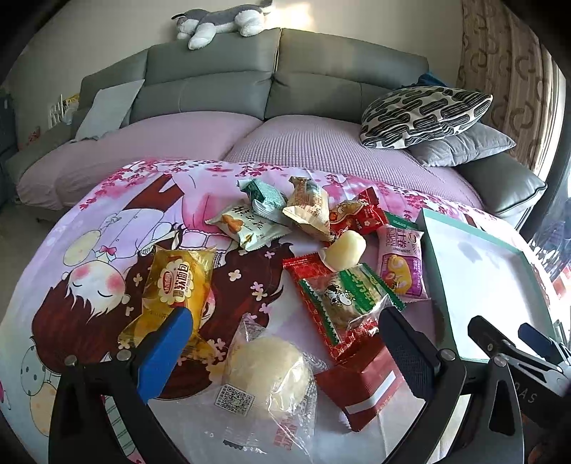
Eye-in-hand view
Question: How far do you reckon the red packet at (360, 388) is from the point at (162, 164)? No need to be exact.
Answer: around 0.48 m

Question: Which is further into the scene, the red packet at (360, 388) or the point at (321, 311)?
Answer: the point at (321, 311)

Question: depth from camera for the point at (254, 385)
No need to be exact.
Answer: around 0.10 m

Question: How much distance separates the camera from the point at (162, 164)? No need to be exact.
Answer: around 0.38 m

